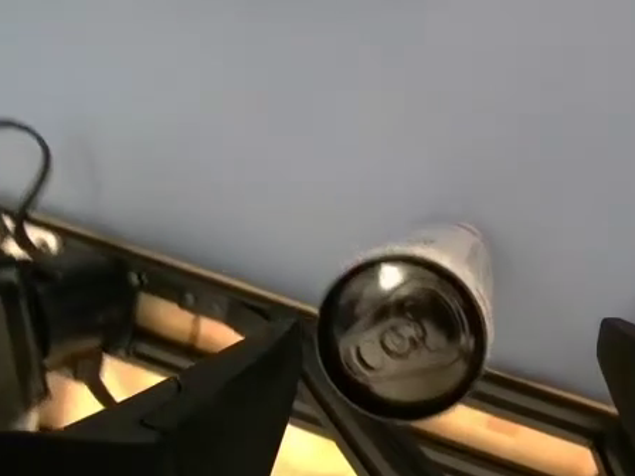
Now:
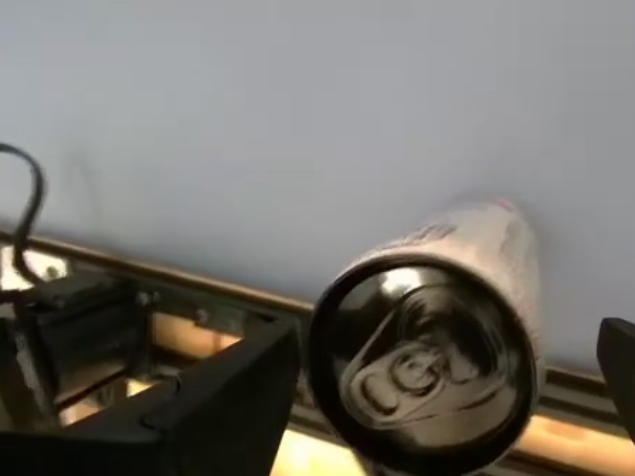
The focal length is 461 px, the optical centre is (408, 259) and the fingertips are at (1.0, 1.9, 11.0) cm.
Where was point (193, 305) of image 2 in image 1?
[180, 288]
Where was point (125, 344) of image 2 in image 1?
[110, 320]
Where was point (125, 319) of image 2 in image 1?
[114, 296]
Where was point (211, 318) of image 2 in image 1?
[197, 302]
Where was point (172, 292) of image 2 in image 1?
[160, 275]
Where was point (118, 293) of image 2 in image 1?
[110, 272]
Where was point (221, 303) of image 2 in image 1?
[206, 289]
